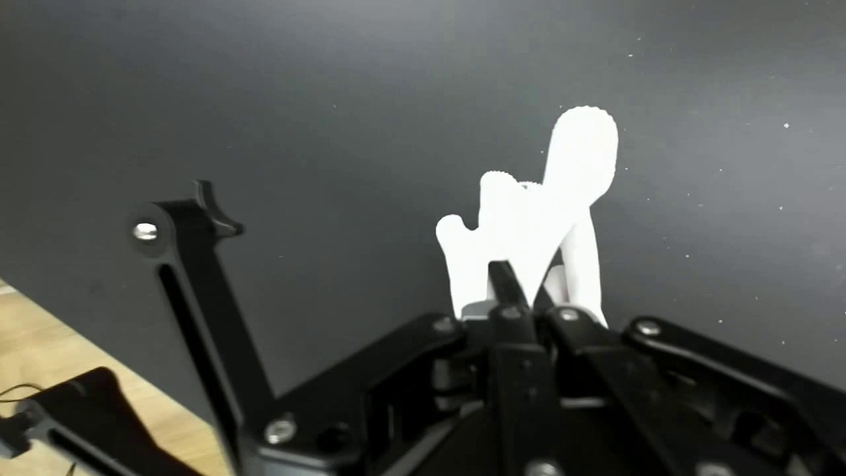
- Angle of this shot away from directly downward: 14°
